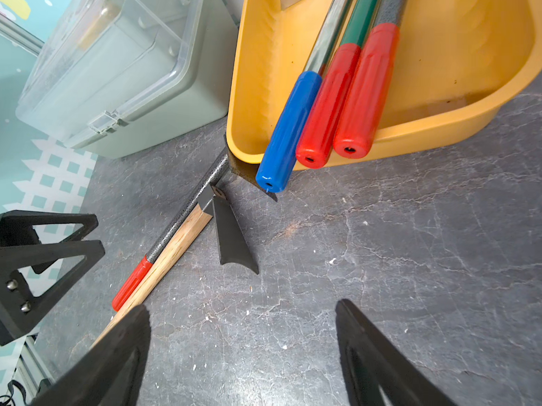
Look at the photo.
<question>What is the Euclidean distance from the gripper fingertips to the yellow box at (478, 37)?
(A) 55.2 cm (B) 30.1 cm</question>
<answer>(B) 30.1 cm</answer>
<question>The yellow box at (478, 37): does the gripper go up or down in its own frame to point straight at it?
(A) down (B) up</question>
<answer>(B) up</answer>
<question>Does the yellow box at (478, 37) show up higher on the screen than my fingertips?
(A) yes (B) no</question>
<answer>(A) yes</answer>
